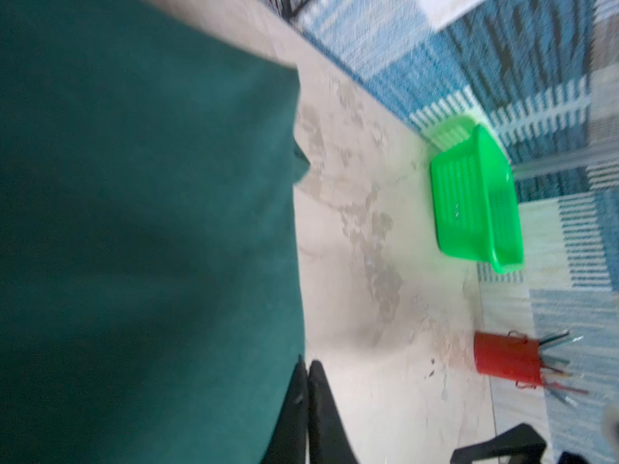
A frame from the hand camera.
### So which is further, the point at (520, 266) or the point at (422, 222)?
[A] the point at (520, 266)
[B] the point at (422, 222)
[A] the point at (520, 266)

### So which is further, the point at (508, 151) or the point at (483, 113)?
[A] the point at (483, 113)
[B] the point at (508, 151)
[B] the point at (508, 151)

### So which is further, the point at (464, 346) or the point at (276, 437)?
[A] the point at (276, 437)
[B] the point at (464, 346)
[B] the point at (464, 346)

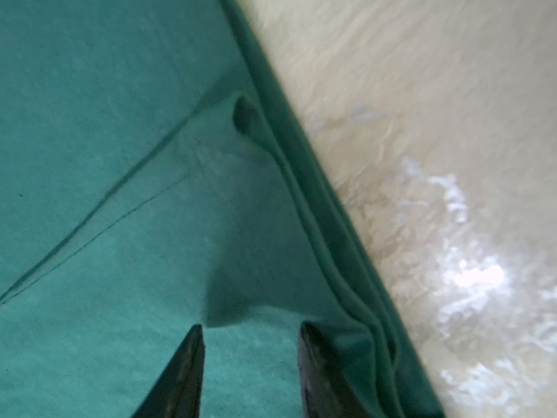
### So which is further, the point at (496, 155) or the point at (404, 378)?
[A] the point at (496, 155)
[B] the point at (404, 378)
[B] the point at (404, 378)

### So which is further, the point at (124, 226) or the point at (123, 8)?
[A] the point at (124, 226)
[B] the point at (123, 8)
[A] the point at (124, 226)

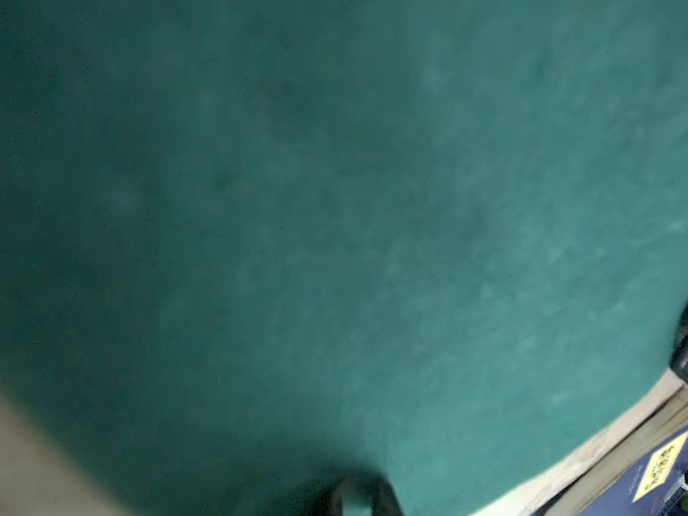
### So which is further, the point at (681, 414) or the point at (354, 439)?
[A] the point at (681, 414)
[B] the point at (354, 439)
[A] the point at (681, 414)

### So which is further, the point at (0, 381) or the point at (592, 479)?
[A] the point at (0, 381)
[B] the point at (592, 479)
[B] the point at (592, 479)

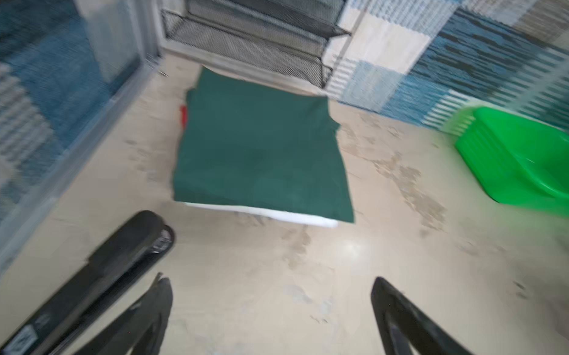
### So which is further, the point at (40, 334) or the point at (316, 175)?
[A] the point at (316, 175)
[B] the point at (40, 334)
[A] the point at (316, 175)

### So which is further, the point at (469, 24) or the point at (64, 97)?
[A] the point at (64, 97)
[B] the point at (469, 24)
[B] the point at (469, 24)

